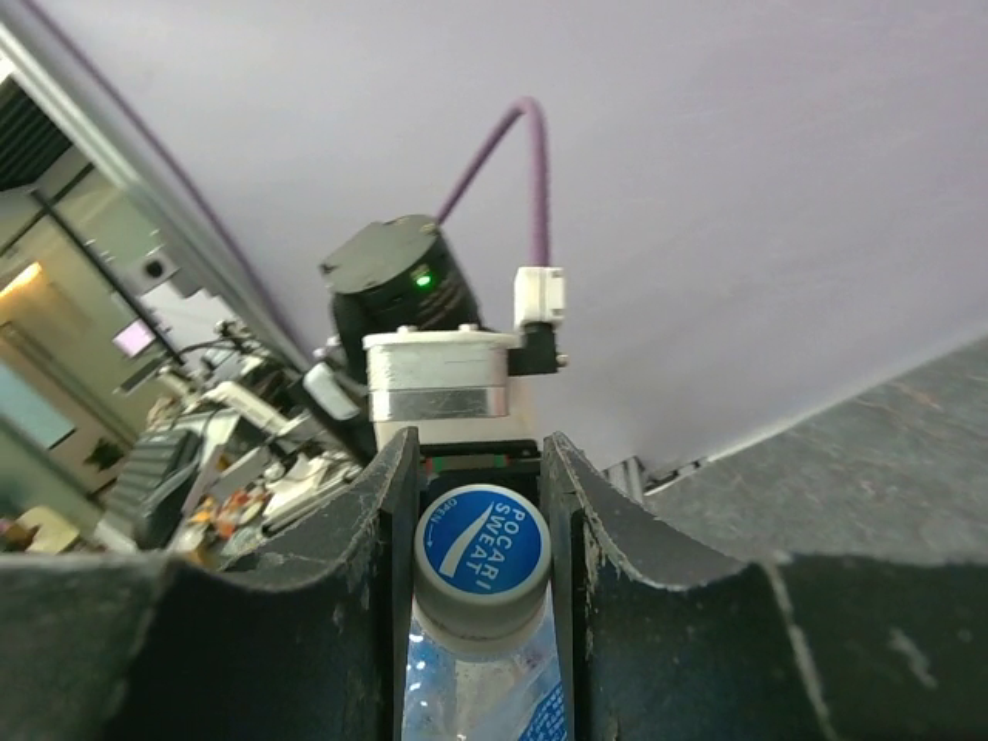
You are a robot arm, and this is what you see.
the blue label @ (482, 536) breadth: 2.5 cm
